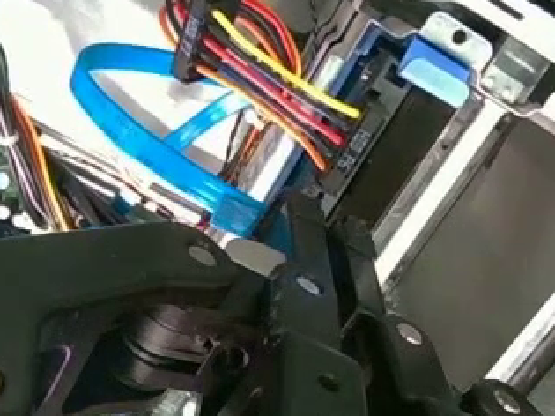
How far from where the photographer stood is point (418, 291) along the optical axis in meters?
0.322

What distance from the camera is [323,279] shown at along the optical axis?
0.125 m

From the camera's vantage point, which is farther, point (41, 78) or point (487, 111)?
point (41, 78)

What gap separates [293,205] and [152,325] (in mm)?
54

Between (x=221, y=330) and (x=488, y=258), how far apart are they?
17.9cm

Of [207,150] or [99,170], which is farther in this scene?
[207,150]

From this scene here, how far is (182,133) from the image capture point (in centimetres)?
26.3

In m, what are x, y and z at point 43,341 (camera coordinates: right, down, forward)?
(-0.028, 0.016, 0.083)

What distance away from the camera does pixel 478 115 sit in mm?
176

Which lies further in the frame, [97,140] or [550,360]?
[97,140]

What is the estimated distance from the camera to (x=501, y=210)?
27.8 centimetres

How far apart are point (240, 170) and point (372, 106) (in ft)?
0.322

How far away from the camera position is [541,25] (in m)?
0.155

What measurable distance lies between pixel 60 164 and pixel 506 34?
0.177 meters

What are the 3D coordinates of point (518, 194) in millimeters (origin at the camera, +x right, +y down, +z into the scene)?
(92, -5, 269)

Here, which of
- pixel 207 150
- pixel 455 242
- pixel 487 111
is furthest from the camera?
pixel 207 150

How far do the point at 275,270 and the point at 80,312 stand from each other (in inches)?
1.62

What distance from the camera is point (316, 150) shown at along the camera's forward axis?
0.175 metres

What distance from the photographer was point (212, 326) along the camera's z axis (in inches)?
4.28

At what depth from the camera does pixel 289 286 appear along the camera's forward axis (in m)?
0.116

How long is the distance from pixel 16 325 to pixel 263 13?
0.156 metres

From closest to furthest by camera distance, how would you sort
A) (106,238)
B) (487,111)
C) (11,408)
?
(11,408) < (106,238) < (487,111)

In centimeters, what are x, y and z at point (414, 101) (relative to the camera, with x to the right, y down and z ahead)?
(3.4, -2.6, 17.6)
